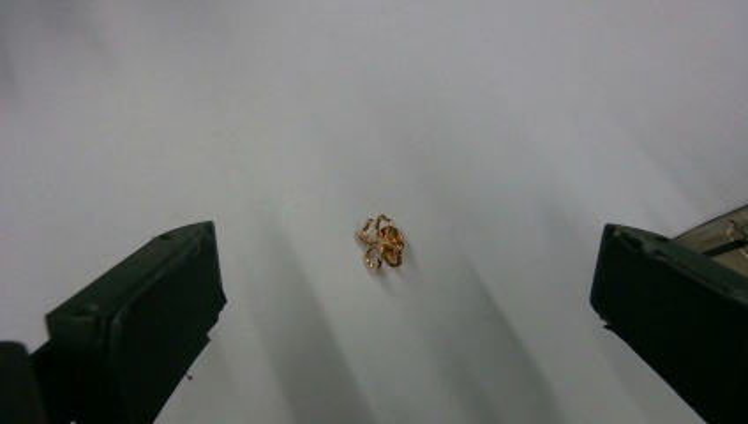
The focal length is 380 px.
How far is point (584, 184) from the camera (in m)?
0.14
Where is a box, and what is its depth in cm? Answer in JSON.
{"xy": [718, 234], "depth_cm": 10.6}
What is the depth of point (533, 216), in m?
0.14
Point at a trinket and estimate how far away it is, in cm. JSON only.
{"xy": [380, 242], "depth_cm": 12.9}
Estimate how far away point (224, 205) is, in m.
0.14
